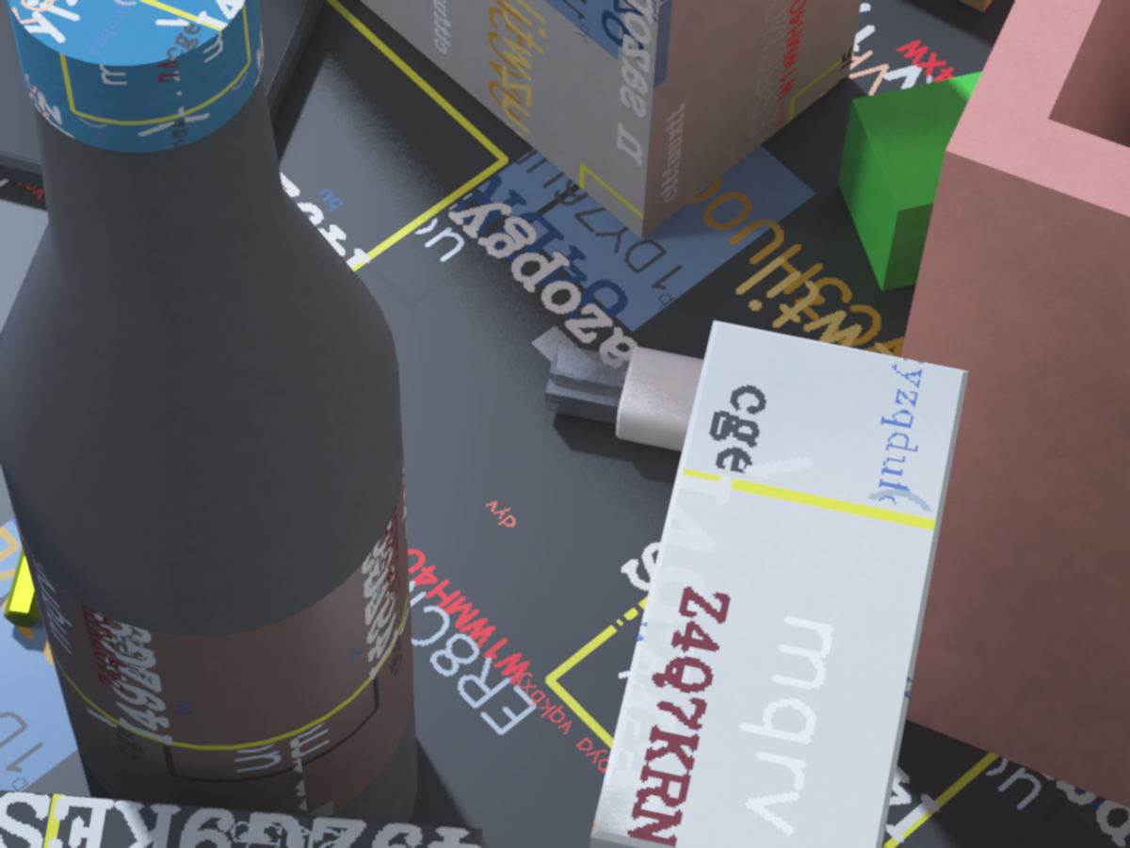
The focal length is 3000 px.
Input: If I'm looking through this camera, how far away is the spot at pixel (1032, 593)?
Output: 20.1 inches
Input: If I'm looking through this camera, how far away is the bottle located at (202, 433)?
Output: 16.1 inches
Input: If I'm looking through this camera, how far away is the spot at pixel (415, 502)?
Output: 23.2 inches
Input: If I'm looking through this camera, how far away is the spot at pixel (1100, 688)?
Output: 20.7 inches
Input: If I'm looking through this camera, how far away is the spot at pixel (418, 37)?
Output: 25.3 inches
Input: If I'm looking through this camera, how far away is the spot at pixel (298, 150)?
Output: 24.9 inches
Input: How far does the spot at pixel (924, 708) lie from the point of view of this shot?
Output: 22.0 inches
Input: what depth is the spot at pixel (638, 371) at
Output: 23.3 inches
